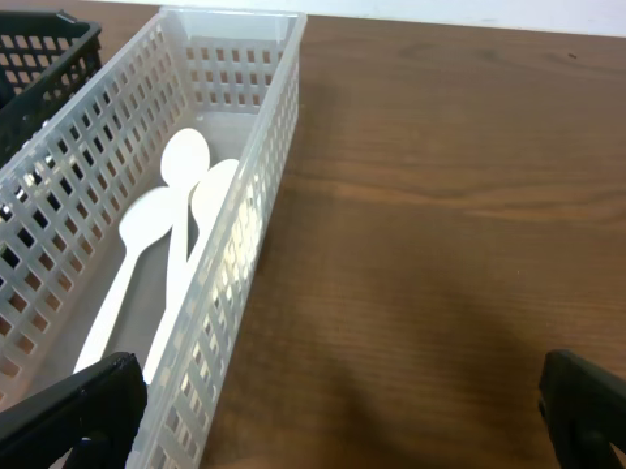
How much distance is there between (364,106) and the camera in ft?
1.348

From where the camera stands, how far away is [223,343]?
221 mm

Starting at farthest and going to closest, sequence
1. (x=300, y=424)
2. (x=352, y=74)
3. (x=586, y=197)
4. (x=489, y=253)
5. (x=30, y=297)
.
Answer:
(x=352, y=74) → (x=586, y=197) → (x=489, y=253) → (x=30, y=297) → (x=300, y=424)

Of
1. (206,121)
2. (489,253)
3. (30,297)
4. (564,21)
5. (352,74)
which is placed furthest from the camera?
(564,21)

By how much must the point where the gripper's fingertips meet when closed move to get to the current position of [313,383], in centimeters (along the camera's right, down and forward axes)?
(-0.4, 4.6, 13.4)

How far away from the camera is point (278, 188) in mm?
335

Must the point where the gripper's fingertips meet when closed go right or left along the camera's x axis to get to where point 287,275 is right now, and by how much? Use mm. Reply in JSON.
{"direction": "left", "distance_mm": 21}

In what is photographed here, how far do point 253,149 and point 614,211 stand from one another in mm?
273

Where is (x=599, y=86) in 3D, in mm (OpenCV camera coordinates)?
(303, -156, 428)

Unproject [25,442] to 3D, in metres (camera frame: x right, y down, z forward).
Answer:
(-0.043, 0.031, 0.065)

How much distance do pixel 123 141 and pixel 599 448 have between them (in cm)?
32.6

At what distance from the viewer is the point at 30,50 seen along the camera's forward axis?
1.196 feet

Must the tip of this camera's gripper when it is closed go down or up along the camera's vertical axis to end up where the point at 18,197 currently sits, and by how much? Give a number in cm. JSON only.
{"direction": "up", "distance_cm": 5.4}

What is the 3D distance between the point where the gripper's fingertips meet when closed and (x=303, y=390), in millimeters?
141

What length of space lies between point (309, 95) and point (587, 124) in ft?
0.879

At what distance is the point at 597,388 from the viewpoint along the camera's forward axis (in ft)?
0.248

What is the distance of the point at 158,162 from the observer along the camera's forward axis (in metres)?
0.358

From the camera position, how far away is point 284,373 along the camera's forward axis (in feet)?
0.764

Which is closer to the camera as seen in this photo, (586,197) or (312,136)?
(586,197)

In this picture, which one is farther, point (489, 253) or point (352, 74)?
point (352, 74)

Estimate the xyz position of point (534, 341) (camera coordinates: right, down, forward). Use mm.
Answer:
(129, 63, 239)

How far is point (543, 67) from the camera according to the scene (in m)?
0.459

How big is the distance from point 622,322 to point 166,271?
288mm

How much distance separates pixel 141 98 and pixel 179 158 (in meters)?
0.052

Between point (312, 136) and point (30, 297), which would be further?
point (312, 136)

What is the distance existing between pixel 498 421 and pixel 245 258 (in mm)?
160

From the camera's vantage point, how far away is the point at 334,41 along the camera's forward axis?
51.1 centimetres
